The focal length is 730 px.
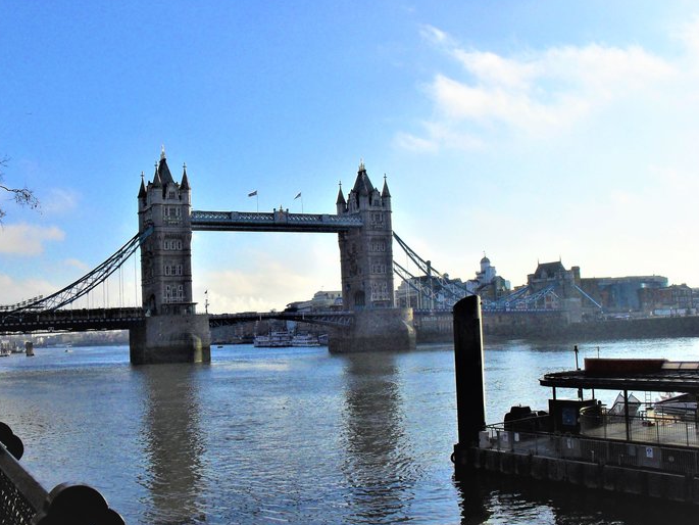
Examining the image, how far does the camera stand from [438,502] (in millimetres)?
18683

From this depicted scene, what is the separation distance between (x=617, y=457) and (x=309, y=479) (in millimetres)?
8621

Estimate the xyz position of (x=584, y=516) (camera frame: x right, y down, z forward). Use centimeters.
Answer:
(539, 584, 1686)

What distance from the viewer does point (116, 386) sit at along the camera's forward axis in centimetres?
5908

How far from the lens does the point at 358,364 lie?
78.3 meters

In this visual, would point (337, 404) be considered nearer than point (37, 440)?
No

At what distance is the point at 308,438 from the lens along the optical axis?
29188mm

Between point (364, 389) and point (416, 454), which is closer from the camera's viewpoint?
point (416, 454)

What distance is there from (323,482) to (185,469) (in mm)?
5339

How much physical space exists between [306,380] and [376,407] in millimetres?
22197

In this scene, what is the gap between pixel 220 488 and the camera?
2059 centimetres

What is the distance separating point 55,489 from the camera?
281 centimetres

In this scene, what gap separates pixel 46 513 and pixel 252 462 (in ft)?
74.3

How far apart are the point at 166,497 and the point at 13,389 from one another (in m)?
46.3

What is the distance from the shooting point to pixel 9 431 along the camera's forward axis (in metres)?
5.36

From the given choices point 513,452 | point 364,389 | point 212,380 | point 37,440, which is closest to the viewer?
point 513,452

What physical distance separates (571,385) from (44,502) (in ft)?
65.2

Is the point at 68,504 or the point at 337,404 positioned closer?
the point at 68,504

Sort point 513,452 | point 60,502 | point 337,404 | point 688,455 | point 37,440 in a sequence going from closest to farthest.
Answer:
point 60,502 → point 688,455 → point 513,452 → point 37,440 → point 337,404

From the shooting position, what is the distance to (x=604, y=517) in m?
16.7

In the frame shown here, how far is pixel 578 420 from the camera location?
21.1m

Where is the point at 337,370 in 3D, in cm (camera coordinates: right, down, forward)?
(-120, 1050, 7102)

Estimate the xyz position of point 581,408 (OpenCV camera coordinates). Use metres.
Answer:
(6.62, 4.16, 21.00)
